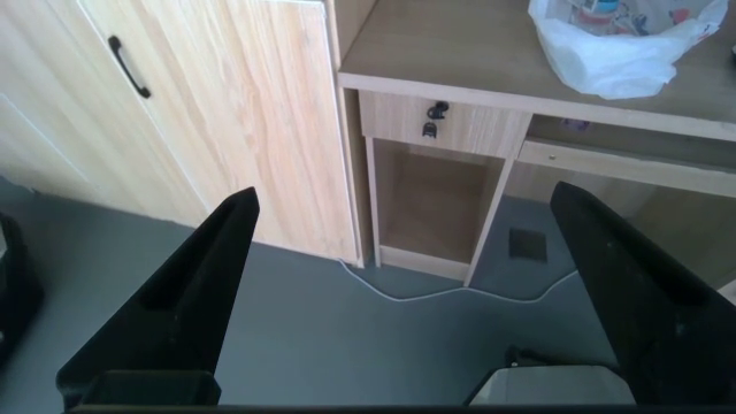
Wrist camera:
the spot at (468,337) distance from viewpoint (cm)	97.0
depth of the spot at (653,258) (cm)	9.5
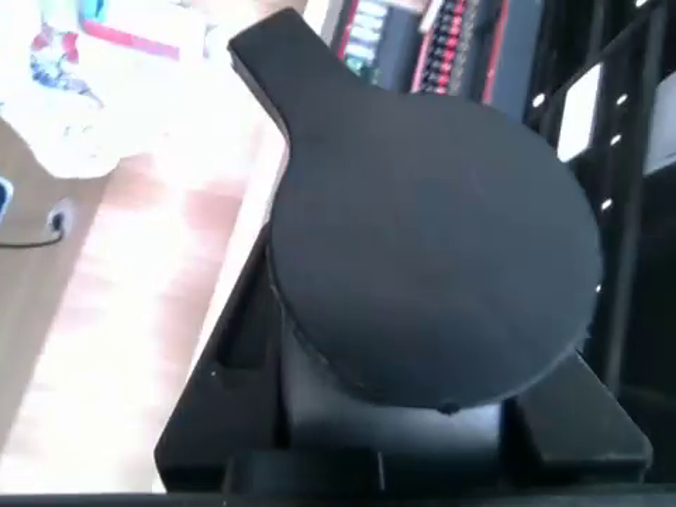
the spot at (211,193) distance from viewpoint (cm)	65.7
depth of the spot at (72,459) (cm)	56.9
